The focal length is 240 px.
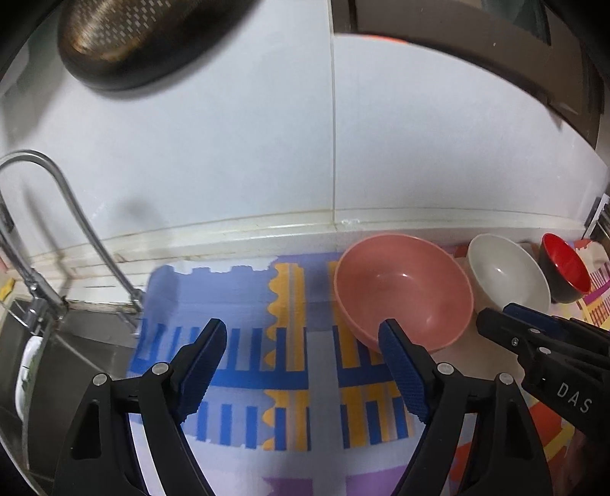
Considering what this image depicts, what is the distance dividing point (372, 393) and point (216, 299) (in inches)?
7.28

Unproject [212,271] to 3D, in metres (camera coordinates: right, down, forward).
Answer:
(-0.105, 0.015, 0.262)

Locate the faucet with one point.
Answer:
(79,213)

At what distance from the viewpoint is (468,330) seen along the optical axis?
0.197 meters

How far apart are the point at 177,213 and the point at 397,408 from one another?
30.2cm

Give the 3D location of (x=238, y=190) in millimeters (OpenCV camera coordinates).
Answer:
(-66, -71, 232)

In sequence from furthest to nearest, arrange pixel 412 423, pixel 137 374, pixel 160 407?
pixel 137 374, pixel 412 423, pixel 160 407

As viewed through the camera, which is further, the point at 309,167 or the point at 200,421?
the point at 309,167

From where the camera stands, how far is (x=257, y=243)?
264 mm

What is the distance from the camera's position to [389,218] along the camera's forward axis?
0.263 meters

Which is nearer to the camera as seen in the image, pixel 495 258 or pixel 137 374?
pixel 137 374

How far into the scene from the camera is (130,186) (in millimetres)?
210

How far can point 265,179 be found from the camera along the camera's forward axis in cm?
22.4

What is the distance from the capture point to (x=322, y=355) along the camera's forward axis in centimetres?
19.9

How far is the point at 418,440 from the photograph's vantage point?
0.430 ft

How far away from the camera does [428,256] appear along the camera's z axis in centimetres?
21.7

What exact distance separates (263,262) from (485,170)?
0.301 meters
